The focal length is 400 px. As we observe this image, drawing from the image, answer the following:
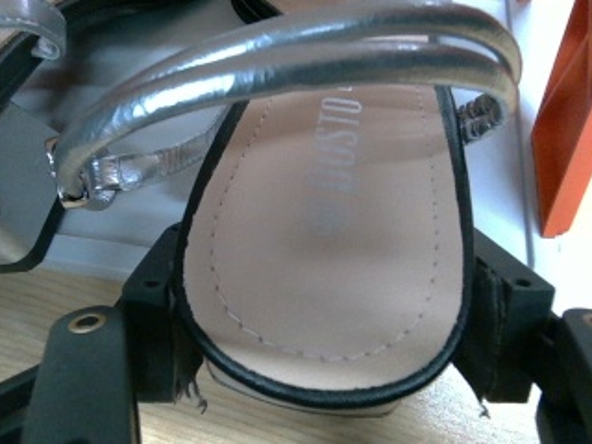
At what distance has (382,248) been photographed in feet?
0.234

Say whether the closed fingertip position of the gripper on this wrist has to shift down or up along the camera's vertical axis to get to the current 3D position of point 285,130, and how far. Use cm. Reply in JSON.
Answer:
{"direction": "up", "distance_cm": 2.8}

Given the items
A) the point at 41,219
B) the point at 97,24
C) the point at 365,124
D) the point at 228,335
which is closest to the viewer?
the point at 228,335

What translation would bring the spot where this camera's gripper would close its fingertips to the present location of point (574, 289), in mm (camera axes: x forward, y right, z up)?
(14, 81, -13)

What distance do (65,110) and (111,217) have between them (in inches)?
2.39

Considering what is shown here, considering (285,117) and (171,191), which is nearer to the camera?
(285,117)

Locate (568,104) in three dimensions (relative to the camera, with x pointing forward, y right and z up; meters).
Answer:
(0.116, 0.078, 0.033)

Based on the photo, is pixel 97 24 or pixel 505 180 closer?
pixel 505 180

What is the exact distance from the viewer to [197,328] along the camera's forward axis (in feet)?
0.213

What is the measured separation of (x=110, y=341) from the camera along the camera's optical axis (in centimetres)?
6.0

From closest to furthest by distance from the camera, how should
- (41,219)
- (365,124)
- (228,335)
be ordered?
(228,335) → (365,124) → (41,219)

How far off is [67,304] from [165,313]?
3.56 inches

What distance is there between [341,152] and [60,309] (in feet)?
0.372

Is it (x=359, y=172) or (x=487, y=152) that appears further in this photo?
(x=487, y=152)

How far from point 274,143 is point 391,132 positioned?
0.97 inches

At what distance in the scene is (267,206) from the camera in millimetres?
76

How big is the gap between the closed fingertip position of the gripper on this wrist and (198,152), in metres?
0.049

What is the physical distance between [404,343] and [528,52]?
142 millimetres

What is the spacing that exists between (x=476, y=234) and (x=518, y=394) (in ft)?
0.105

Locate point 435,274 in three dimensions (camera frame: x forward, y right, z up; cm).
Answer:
(6.9, 2.4, -0.9)

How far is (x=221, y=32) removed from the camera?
0.178 m

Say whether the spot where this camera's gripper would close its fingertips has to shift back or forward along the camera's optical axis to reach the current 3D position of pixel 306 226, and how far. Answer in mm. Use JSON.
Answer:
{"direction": "back", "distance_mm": 39}

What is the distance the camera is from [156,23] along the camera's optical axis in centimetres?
18.4

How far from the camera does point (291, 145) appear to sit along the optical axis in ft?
0.273

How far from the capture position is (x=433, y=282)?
0.069 m

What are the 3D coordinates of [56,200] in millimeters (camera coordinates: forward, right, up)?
(138, -85, 8)

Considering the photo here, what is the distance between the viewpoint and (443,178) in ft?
0.261
